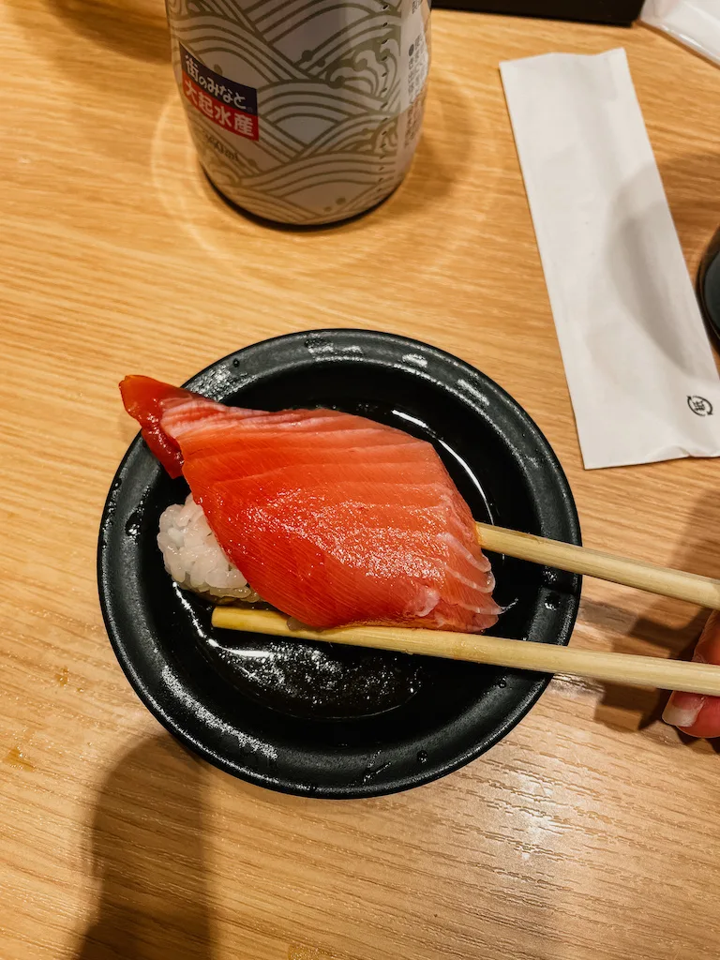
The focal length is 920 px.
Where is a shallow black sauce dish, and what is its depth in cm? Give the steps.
Position in the image: (324, 683)
Opposite edges: (217, 764), (489, 381)
Apparent size = sqrt((489 - 217)**2 + (764 - 381)**2) = 470 px
Physical size ~ 9.8 cm
Distance from the camera = focal length * physical size / apparent size = 920 * 9.8 / 470 = 19.2 cm
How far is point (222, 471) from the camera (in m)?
0.182
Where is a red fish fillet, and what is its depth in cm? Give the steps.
Position in the image: (324, 509)
Opposite edges: (120, 388), (497, 607)
Apparent size = sqrt((497 - 120)**2 + (607 - 388)**2) = 436 px
Physical size ~ 8.6 cm
Distance from the camera = focal length * physical size / apparent size = 920 * 8.6 / 436 = 18.1 cm
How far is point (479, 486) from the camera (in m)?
0.208
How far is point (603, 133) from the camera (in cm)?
25.8
